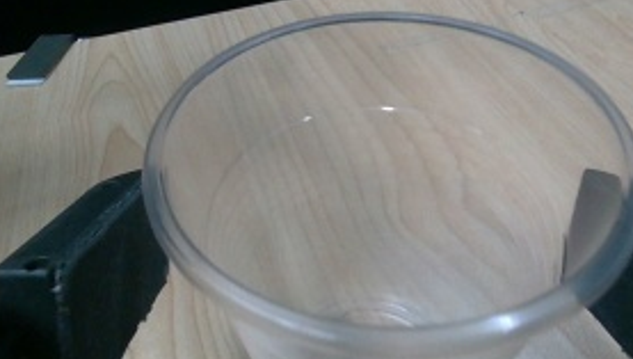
closest to lens, the surface at (266, 92) or the surface at (163, 131)	The surface at (163, 131).
real distance the surface at (266, 92) to the surface at (229, 30)	20.8 centimeters.
the surface at (542, 140) distance from viewpoint	9.3 centimeters.
spatial distance the surface at (583, 19) to the surface at (163, 131)	28.1 centimeters.
